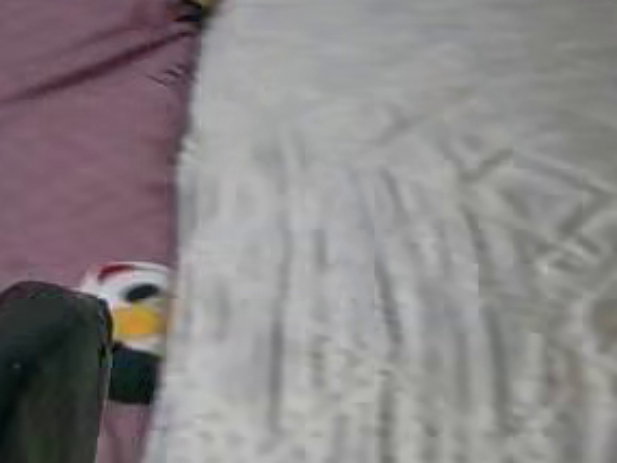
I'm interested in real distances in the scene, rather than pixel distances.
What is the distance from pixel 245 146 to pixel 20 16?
0.32 m

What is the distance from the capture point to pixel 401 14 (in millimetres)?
972

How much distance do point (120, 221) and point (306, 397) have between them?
0.680 feet

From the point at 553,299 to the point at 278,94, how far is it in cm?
35.4

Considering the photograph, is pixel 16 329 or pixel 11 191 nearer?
pixel 16 329

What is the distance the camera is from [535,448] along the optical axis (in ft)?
1.65

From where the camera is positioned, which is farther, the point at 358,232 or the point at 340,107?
the point at 340,107

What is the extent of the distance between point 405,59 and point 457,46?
0.06 meters

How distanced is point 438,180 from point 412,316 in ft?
0.54

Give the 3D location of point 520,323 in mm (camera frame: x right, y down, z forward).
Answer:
(142, 62, 586)

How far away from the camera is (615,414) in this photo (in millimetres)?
523

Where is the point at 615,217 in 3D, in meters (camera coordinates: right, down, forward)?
(0.238, -0.011, 0.678)

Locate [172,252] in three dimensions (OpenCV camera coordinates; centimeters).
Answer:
(-10.0, 1.5, 64.4)

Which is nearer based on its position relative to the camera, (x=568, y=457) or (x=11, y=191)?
(x=568, y=457)

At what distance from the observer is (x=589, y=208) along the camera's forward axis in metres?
0.69

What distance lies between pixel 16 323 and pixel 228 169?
66.1cm

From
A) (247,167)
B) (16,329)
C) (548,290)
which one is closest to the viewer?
(16,329)

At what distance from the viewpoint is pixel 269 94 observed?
83.9 cm

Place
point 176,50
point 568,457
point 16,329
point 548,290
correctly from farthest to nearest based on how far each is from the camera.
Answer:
point 176,50
point 548,290
point 568,457
point 16,329

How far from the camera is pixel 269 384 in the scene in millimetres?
549

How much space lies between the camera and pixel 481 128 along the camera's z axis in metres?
0.78

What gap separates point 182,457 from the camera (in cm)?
50.4

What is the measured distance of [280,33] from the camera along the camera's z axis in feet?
3.08
